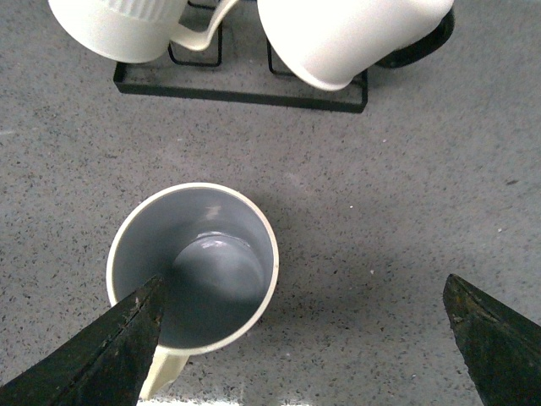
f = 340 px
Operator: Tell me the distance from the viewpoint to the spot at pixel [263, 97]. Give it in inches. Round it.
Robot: 12 inches
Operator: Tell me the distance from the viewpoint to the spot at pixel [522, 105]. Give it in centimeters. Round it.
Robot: 32 centimeters
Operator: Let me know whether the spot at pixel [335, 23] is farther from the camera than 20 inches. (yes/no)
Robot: no
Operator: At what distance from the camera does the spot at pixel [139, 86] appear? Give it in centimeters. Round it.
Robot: 29 centimeters
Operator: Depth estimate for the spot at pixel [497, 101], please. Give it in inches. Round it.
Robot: 13 inches
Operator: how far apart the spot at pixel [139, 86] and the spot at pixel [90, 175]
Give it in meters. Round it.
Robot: 0.09 meters
